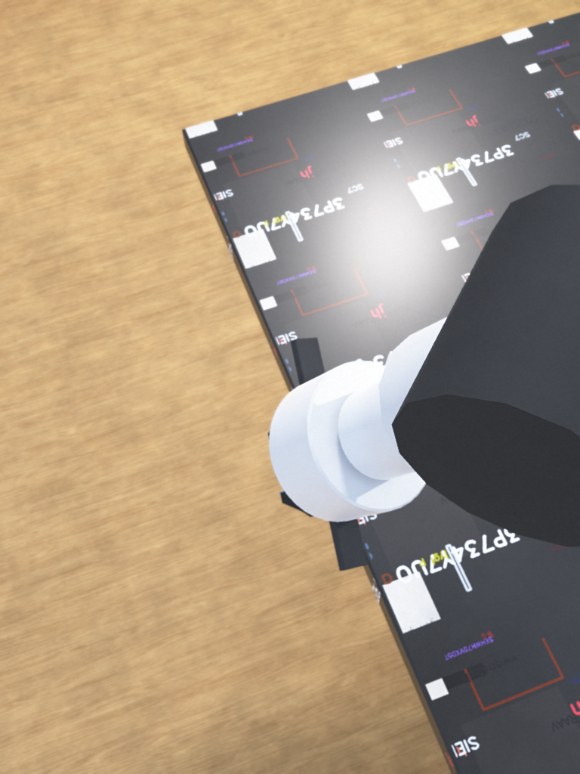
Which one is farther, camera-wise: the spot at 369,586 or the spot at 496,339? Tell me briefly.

The spot at 369,586, by depth.

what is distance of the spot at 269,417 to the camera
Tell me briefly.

Close to 1.60 m.

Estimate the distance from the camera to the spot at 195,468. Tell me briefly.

About 1.56 m from the camera.

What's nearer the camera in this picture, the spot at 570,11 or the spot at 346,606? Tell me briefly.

The spot at 346,606 is in front.

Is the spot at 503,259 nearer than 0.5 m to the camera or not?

yep

